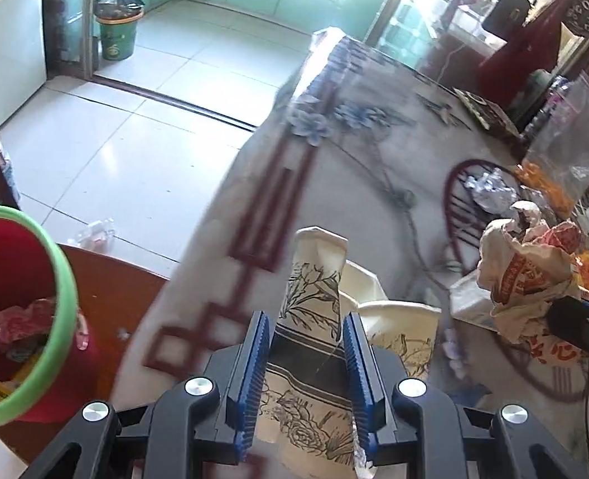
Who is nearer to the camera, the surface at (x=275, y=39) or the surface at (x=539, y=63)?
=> the surface at (x=539, y=63)
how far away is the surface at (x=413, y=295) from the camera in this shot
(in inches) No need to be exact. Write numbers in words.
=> thirteen inches
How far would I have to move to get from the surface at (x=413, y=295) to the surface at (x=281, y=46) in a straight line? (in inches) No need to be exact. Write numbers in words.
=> eighty-eight inches
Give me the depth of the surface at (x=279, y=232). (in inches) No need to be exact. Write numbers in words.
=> twelve inches
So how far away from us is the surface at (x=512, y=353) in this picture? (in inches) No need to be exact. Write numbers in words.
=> thirteen inches
